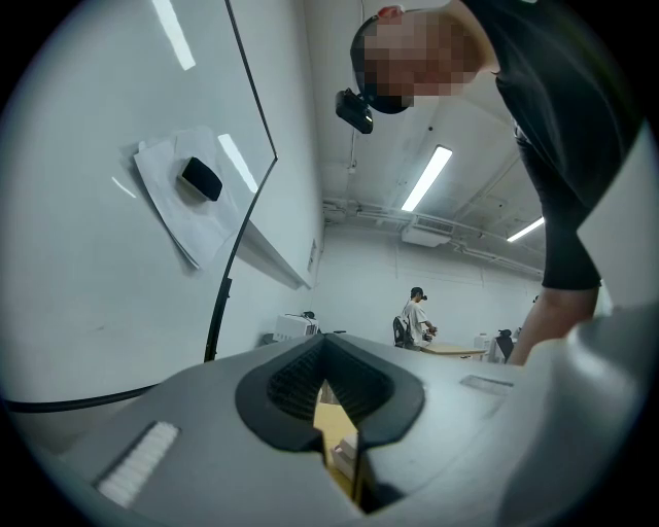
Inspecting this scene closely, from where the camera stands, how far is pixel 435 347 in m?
2.125

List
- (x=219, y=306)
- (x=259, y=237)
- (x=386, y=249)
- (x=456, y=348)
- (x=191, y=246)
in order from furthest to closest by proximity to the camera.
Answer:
(x=386, y=249) > (x=456, y=348) > (x=259, y=237) > (x=219, y=306) > (x=191, y=246)

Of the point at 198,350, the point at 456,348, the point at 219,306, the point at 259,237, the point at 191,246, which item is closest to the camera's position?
the point at 191,246

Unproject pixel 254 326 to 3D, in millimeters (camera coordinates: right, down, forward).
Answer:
(-672, 574, 1251)

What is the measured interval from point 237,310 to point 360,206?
2.641 meters

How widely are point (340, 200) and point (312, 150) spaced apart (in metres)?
1.259

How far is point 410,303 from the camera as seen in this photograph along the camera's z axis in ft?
7.579

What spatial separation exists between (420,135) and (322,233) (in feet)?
8.504

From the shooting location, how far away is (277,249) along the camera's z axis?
1.203 m

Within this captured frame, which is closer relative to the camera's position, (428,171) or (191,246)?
(191,246)

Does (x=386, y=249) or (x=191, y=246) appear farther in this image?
(x=386, y=249)

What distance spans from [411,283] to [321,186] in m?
2.761

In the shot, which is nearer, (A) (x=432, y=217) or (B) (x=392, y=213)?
(A) (x=432, y=217)

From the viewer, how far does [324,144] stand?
6.247 feet

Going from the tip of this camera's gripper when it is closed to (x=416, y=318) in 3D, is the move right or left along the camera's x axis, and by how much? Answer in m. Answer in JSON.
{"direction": "right", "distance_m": 1.274}

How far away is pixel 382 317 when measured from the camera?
303.2 cm

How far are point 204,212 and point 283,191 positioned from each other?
37.35 inches

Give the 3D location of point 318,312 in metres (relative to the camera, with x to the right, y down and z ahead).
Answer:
(-0.234, 1.023, 3.095)

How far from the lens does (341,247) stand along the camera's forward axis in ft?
11.584

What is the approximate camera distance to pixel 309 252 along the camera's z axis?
8.070 feet

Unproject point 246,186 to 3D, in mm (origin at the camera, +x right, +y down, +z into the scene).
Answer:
(-291, -265, 472)

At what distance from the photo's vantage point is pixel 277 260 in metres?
1.522

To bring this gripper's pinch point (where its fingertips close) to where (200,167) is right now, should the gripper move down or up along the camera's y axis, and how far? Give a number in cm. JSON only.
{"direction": "up", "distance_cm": 26.3}

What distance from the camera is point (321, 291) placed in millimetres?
3230

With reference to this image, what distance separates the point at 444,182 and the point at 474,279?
8.804 feet

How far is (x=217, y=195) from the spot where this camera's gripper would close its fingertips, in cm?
42.4

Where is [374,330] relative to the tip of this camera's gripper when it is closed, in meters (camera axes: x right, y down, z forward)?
(0.892, 1.341, 2.842)
